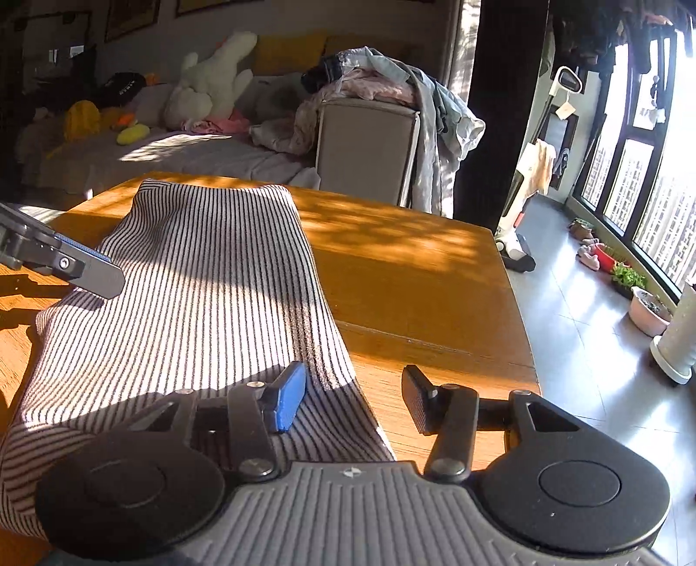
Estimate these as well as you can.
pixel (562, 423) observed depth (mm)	67
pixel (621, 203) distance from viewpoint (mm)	2060
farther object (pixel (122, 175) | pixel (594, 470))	pixel (122, 175)
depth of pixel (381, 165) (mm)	749
